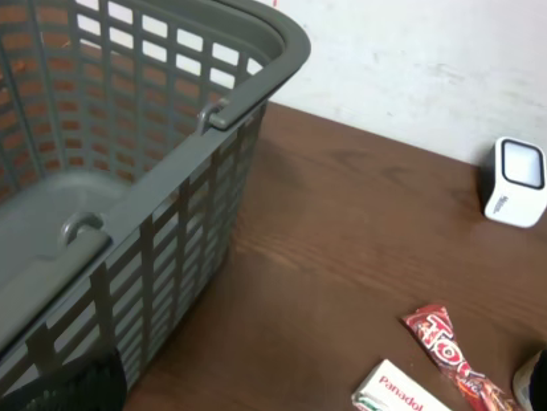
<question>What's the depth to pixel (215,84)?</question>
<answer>It's about 39.1 centimeters away.</answer>
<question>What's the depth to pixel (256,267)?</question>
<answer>It's about 51.3 centimeters away.</answer>
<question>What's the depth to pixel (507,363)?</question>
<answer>It's about 46.2 centimeters away.</answer>
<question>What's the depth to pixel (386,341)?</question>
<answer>It's about 46.4 centimeters away.</answer>
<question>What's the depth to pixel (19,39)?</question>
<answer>It's about 41.7 centimeters away.</answer>
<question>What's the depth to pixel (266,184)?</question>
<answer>It's about 61.9 centimeters away.</answer>
